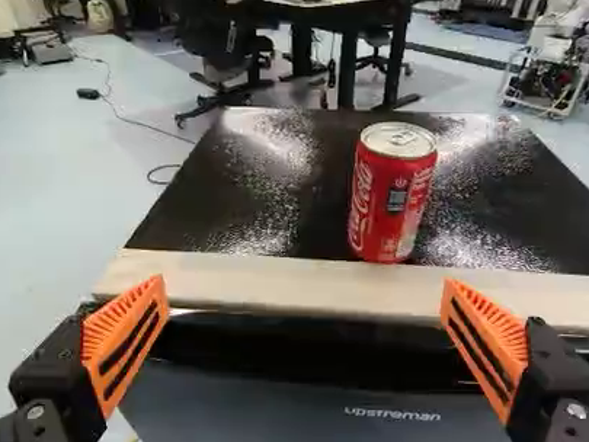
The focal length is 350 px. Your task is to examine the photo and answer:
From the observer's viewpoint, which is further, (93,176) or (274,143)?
(93,176)

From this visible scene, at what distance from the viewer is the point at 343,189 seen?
1.229ft

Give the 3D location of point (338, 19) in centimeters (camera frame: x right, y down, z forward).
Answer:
(20.2, -92.4, 156.5)

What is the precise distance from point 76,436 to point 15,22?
6497mm

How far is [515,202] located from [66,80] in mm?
3962

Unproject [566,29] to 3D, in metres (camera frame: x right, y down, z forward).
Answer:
(1.805, -1.270, 2.192)

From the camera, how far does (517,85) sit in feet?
8.57

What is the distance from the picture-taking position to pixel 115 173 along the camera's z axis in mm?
1959

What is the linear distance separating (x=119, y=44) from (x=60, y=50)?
79.7 centimetres

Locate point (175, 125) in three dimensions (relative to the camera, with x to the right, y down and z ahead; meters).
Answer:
(-0.835, -0.670, 2.450)

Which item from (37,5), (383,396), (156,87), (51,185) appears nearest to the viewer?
(383,396)

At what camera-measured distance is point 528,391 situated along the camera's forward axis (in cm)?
11.2

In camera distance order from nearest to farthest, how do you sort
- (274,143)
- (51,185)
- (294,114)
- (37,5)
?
1. (274,143)
2. (294,114)
3. (51,185)
4. (37,5)

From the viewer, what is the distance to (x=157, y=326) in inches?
6.83

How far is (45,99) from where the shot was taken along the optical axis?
9.425 ft

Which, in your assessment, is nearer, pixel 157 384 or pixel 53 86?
pixel 157 384

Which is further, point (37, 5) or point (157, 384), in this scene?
point (37, 5)

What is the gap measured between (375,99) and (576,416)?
9.772ft

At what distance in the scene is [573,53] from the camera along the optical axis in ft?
7.53

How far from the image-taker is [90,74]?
3.40 meters

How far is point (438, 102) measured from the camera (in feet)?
9.15

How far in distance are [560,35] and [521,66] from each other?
33.2 cm

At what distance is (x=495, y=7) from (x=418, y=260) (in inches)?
238.16
